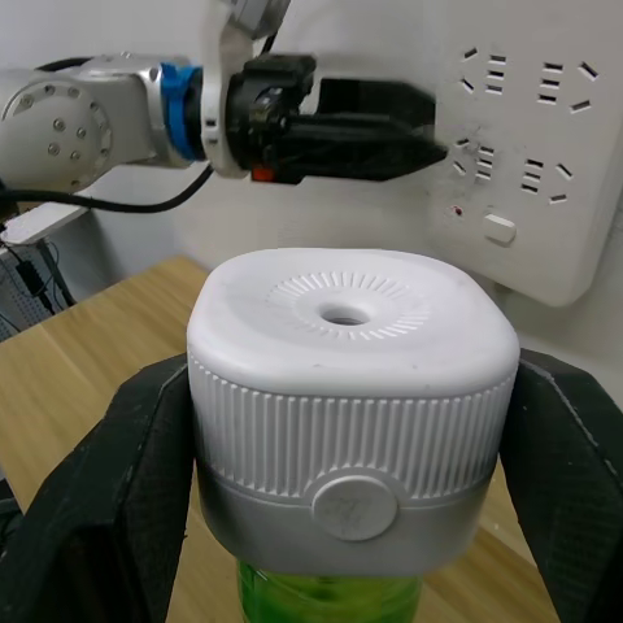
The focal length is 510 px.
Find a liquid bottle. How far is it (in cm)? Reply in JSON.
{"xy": [274, 597], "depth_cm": 9.0}
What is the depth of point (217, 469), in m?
0.080
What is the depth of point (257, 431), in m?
0.072
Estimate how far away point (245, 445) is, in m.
0.074
